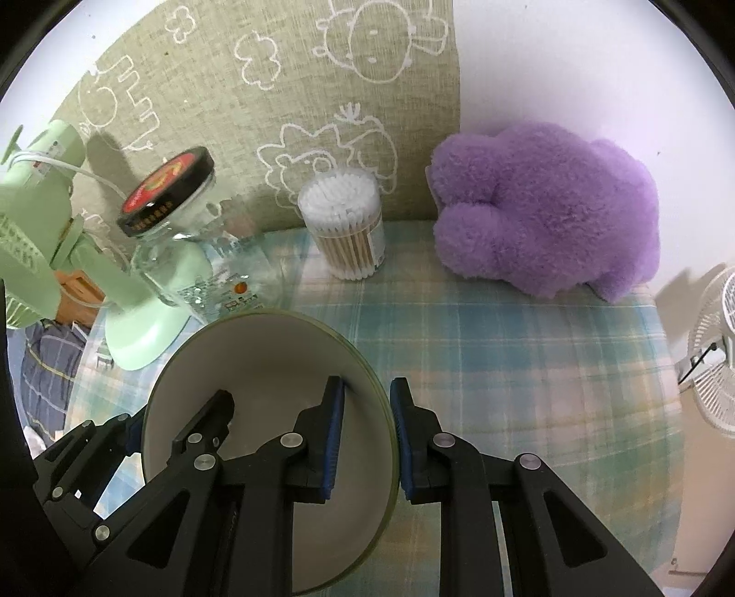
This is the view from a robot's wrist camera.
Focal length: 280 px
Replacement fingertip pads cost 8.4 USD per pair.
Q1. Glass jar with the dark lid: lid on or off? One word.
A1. On

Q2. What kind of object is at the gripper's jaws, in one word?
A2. Cup

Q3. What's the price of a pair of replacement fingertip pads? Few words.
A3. 8.4 USD

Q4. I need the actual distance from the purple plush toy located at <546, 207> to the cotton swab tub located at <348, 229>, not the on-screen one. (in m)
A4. 0.135m

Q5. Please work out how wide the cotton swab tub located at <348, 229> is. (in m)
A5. 0.052m

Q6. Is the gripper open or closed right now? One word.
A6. Open

